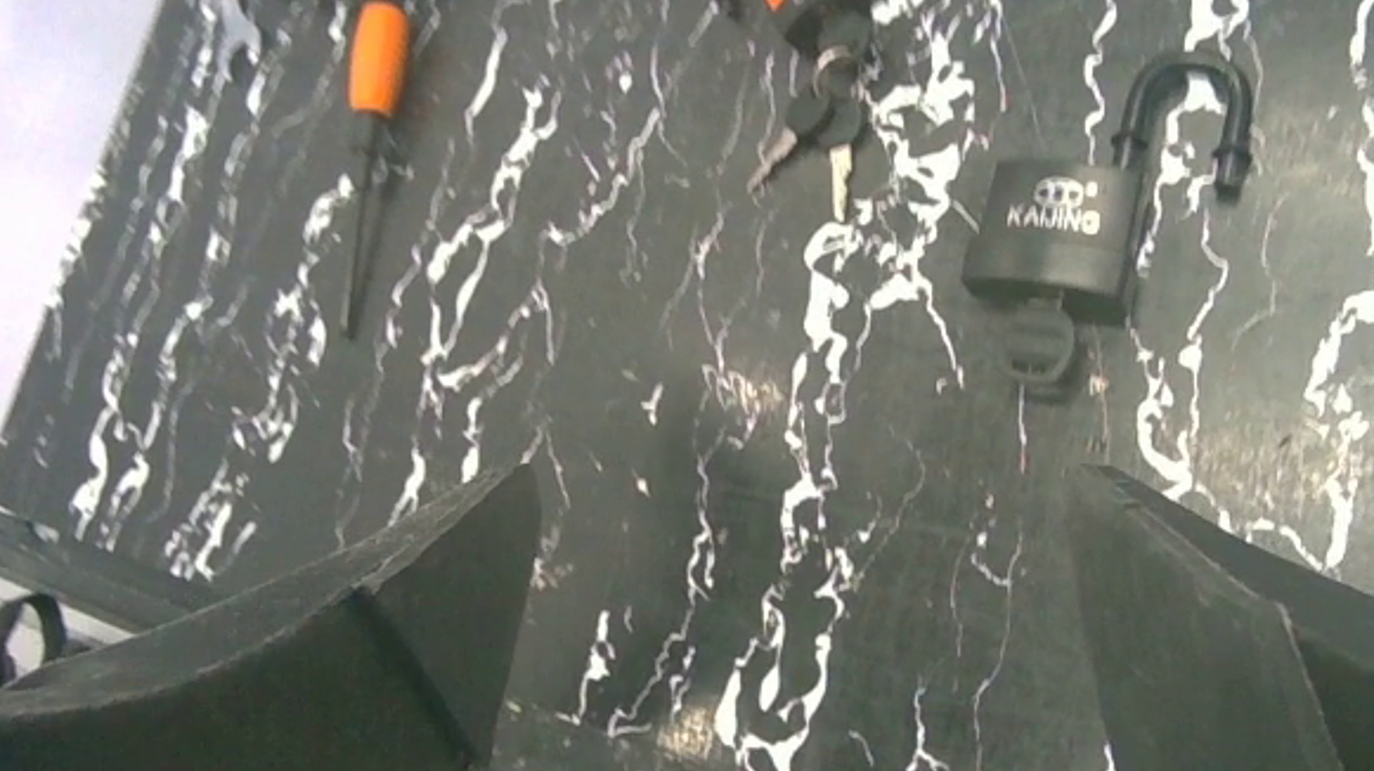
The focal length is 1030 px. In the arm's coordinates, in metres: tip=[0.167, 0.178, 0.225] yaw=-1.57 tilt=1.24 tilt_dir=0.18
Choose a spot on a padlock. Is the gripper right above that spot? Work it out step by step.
Padlock: pixel (1053, 249)
Where the gripper would land: (1088, 594)
Error right in the picture ≈ 0.004 m
Error up in the picture ≈ 0.110 m
Picture right, in the arm's axes = (cos(yaw), sin(yaw)) = (cos(-1.57), sin(-1.57)) = (0.001, -1.000)
Picture up, in the arm's axes = (-sin(yaw), cos(yaw)) = (1.000, 0.001)
Move = error right × picture right + error up × picture up = 0.004 × (0.001, -1.000) + 0.110 × (1.000, 0.001) = (0.110, -0.004) m
Goal = tip + move = (0.167, 0.178) + (0.110, -0.004) = (0.277, 0.174) m
Distance to move = √(0.110² + (-0.004)²) = 0.110 m
Lined up (within 0.02 m)? 0.110 ≥ 0.02, so no
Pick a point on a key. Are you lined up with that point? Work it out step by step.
Key: pixel (809, 107)
Where the gripper would land: (1088, 594)
Error right in the picture ≈ -0.093 m
Error up in the picture ≈ 0.200 m
Picture right, in the arm's axes = (cos(yaw), sin(yaw)) = (cos(-1.57), sin(-1.57)) = (0.001, -1.000)
Picture up, in the arm's axes = (-sin(yaw), cos(yaw)) = (1.000, 0.001)
Move = error right × picture right + error up × picture up = -0.093 × (0.001, -1.000) + 0.200 × (1.000, 0.001) = (0.200, 0.093) m
Goal = tip + move = (0.167, 0.178) + (0.200, 0.093) = (0.367, 0.271) m
Distance to move = √(0.200² + 0.093²) = 0.221 m
Lined up (within 0.02 m)? 0.221 ≥ 0.02, so no
